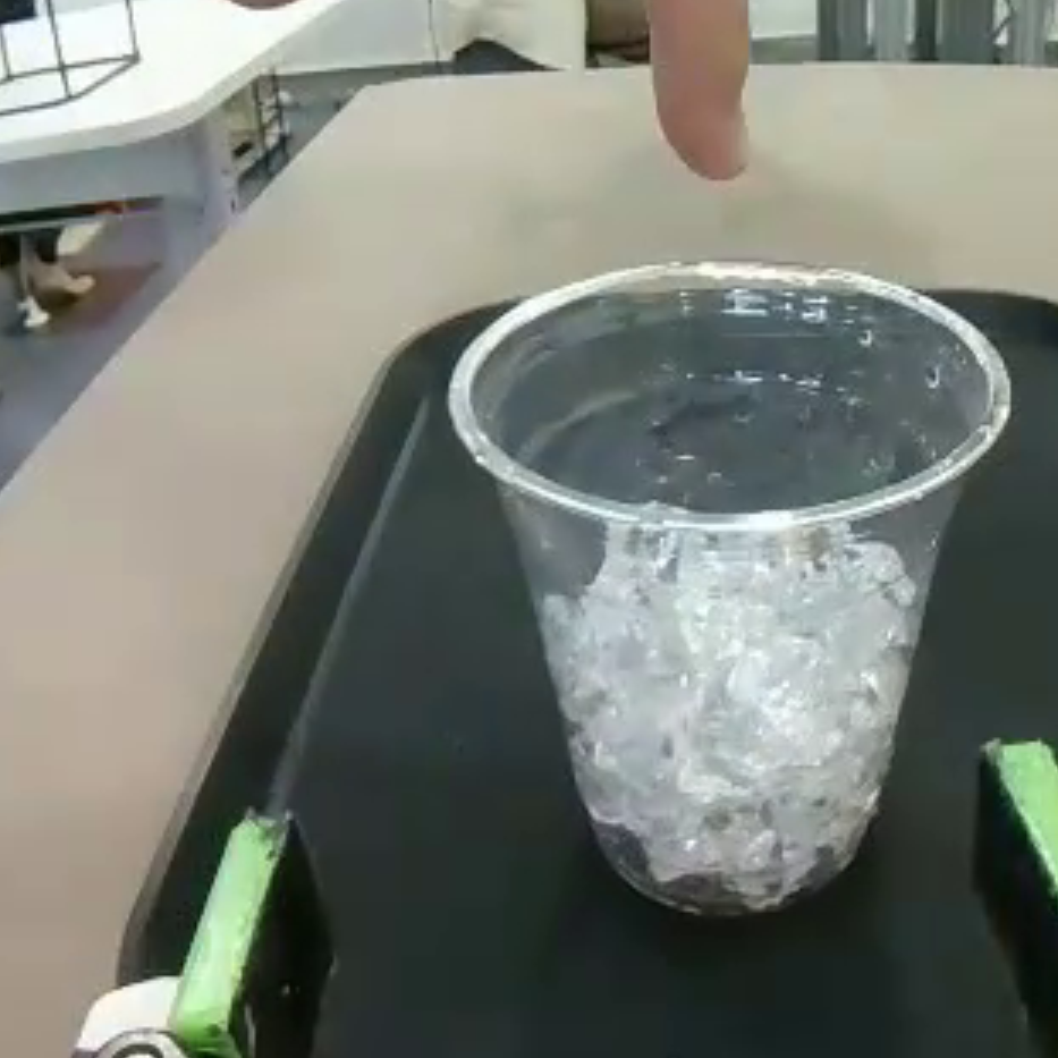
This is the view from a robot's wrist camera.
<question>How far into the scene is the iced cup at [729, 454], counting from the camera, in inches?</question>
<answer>Maybe 9.5 in.</answer>
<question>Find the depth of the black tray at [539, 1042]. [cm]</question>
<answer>Its depth is about 21.5 cm.</answer>
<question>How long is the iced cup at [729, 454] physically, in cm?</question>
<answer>Approximately 11.4 cm.</answer>
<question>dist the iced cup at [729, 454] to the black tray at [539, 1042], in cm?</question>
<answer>I'd say 12.0 cm.</answer>
